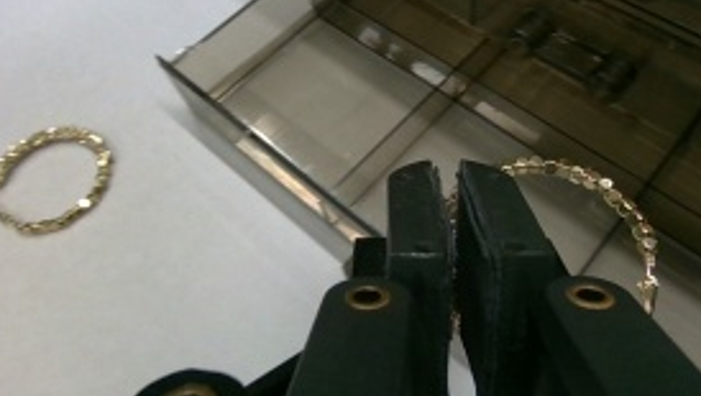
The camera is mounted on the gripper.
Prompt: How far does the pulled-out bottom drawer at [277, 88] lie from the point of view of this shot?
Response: Roughly 21.7 cm

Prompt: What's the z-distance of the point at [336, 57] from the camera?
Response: Roughly 22.1 cm

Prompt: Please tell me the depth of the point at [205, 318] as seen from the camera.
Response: Roughly 17.6 cm

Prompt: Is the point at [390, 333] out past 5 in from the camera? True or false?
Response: False

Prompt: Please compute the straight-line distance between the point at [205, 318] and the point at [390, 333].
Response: Roughly 12.3 cm

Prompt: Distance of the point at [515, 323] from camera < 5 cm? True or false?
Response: False

